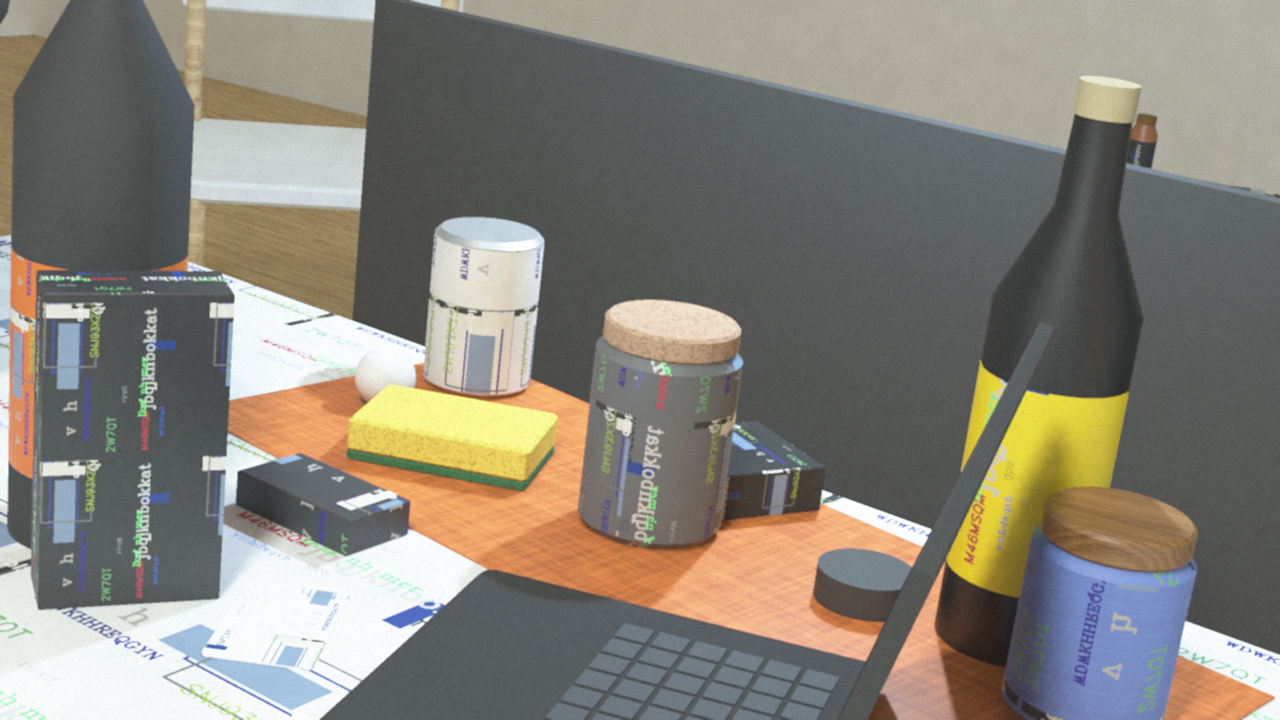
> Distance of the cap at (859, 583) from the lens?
about 102cm
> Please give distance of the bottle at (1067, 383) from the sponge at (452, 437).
about 38cm
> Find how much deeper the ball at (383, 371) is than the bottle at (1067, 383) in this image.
about 29cm
